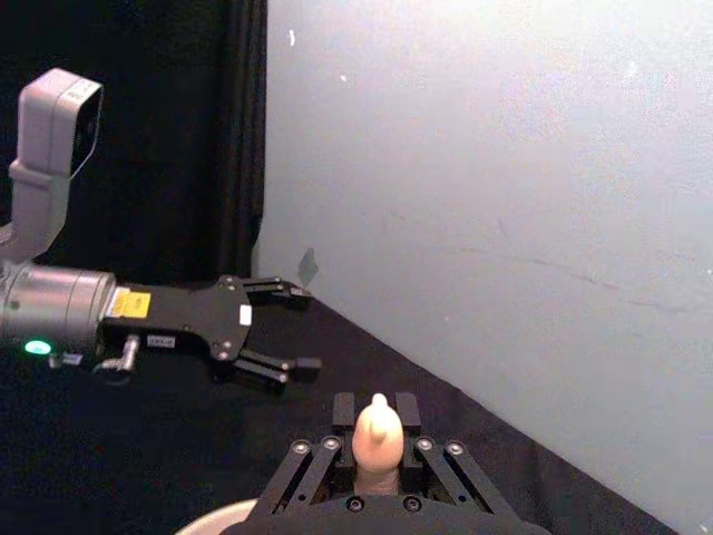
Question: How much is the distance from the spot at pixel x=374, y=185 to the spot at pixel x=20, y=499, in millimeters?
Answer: 511 millimeters.

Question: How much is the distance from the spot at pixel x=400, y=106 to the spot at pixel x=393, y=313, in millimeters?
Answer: 285 millimeters.

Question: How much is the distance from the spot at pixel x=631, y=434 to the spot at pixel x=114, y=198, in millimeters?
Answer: 887 millimeters.

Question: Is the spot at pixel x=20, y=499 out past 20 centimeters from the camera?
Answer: Yes.

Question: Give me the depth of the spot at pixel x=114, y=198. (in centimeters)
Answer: 84.0 centimeters.

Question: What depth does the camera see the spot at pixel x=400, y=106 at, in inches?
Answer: 23.2 inches.

